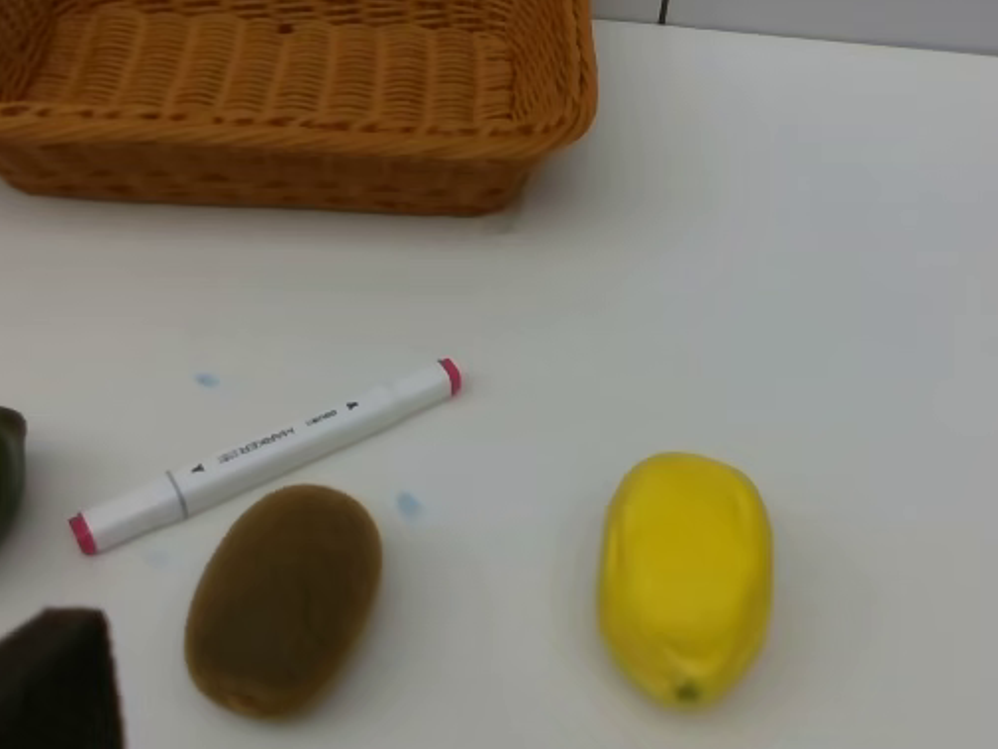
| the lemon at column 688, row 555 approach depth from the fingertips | 23.7 cm |
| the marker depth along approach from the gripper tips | 28.3 cm |
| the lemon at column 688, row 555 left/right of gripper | right |
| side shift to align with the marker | left by 12.9 cm |
